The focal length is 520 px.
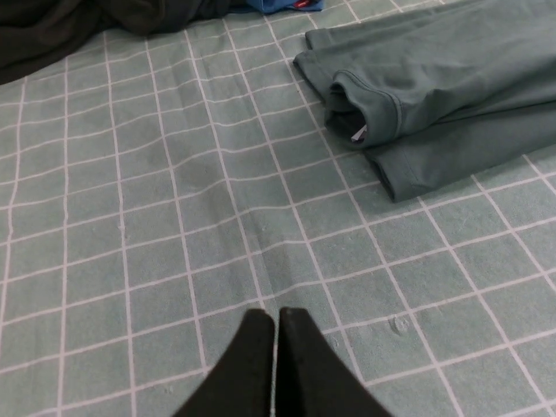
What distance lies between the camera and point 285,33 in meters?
0.589

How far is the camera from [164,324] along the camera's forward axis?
1.198 feet

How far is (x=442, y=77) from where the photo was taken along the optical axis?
0.430 metres

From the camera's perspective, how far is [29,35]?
56.8cm

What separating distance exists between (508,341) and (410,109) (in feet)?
0.588

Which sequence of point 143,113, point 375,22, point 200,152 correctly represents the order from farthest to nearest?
point 375,22
point 143,113
point 200,152

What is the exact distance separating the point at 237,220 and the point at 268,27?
285 millimetres

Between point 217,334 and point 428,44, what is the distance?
31.9 centimetres

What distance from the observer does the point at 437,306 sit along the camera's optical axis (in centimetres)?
35.1

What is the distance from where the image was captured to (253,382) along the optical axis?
8.3cm

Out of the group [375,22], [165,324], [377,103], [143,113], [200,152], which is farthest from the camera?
[375,22]

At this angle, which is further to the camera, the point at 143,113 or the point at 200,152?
the point at 143,113

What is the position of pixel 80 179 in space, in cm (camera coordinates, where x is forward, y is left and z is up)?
(47.4, 18.0, 2.7)

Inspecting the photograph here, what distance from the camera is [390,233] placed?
1.295 feet

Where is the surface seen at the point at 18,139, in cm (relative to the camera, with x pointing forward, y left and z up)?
(51.9, 26.0, 6.9)

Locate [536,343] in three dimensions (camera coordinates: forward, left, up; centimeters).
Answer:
(32.8, -15.9, -8.3)

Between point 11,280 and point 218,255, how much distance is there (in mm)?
165

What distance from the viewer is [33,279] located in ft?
1.327

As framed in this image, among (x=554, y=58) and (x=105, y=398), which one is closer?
(x=105, y=398)

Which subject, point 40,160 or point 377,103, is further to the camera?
point 40,160

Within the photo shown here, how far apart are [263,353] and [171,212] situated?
354 millimetres

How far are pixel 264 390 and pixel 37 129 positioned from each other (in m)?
0.517

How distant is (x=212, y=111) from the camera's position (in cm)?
51.3
